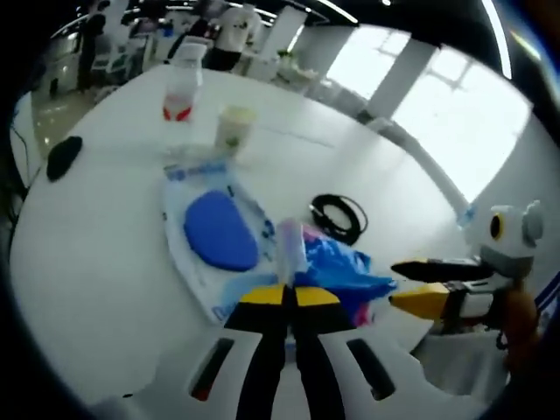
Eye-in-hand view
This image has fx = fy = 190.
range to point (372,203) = 427 millimeters
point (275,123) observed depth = 484 millimeters
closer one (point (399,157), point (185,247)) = point (185,247)
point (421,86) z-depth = 1790 millimeters
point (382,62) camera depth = 2302 millimeters
